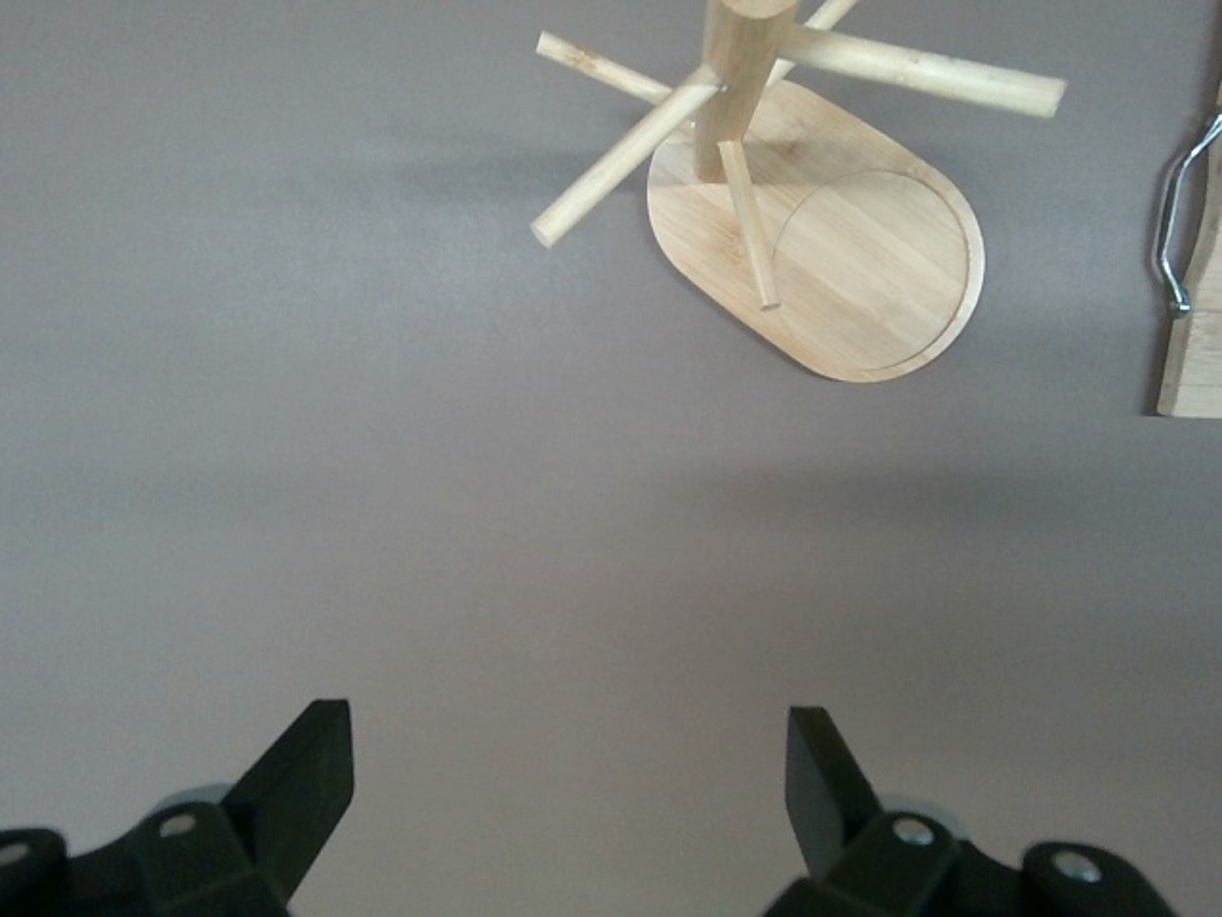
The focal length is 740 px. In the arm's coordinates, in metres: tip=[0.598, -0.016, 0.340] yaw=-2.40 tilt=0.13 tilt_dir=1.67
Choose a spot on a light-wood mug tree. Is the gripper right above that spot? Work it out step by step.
Light-wood mug tree: at (833, 239)
Going straight down, the gripper lands at: (641, 461)
Error right in the image ≈ 0.121 m
Error up in the image ≈ 0.141 m
Image right, in the arm's axes = (cos(yaw), sin(yaw)) = (cos(-2.40), sin(-2.40)) = (-0.737, -0.675)
Image up, in the arm's axes = (-sin(yaw), cos(yaw)) = (0.675, -0.737)
Move = error right · image right + error up · image up = 0.121 · (-0.737, -0.675) + 0.141 · (0.675, -0.737) = (0.006, -0.186) m
Target = tip + move = (0.598, -0.016) + (0.006, -0.186) = (0.604, -0.202) m
Length of the move = √(0.006² + (-0.186)²) = 0.186 m
Lined up (within 0.02 m)? 0.186 ≥ 0.02, so no
